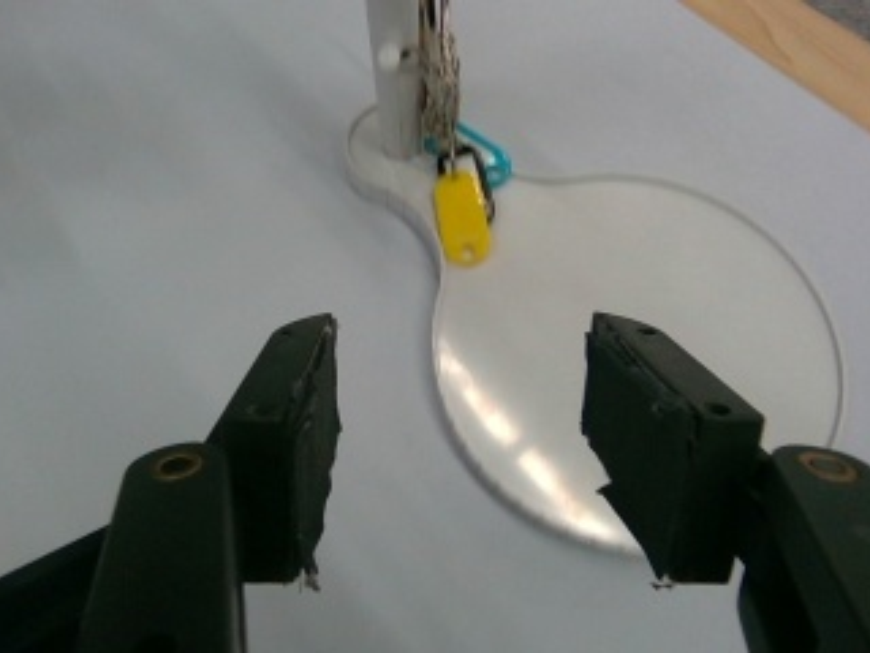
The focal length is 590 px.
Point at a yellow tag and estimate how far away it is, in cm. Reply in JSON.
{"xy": [458, 197], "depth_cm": 27.2}
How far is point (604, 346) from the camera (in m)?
0.095
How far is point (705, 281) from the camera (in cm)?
26.0
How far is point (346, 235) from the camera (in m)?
0.289
